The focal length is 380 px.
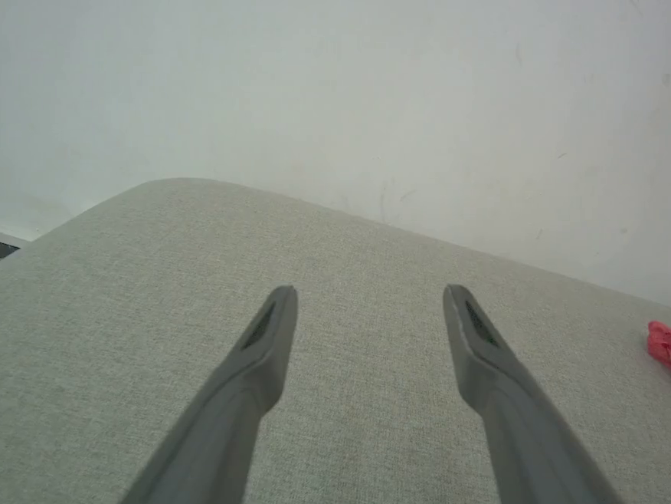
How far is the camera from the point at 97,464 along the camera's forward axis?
190 mm

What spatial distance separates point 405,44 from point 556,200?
0.33 m

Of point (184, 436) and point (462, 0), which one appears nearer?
point (184, 436)

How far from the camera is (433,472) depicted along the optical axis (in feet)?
0.65

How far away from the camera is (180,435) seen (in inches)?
2.64

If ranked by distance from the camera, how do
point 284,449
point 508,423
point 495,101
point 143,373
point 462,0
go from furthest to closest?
point 495,101 → point 462,0 → point 143,373 → point 284,449 → point 508,423

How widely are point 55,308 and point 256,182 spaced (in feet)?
1.34

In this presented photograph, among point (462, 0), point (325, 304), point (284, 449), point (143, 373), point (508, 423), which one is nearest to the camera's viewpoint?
point (508, 423)

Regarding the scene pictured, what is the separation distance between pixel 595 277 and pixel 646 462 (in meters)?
0.47

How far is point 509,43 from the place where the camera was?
46.4 cm

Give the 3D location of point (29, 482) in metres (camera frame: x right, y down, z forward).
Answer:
(-0.136, 0.103, 0.181)

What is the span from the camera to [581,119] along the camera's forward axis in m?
0.49

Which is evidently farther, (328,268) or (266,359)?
(328,268)

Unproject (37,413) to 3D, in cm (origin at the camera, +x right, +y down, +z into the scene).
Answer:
(-15.0, 8.2, 20.8)

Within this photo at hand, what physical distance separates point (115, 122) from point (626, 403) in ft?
2.49

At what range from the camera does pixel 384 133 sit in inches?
22.05

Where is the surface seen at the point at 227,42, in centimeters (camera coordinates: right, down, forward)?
(-15.1, -29.3, 54.2)

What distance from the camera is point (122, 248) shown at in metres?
0.34

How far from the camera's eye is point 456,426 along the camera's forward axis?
0.729 feet

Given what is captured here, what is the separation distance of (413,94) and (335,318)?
14.86 inches

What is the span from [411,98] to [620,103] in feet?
0.95

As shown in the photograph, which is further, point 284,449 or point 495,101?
point 495,101

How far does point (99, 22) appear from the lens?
563 mm
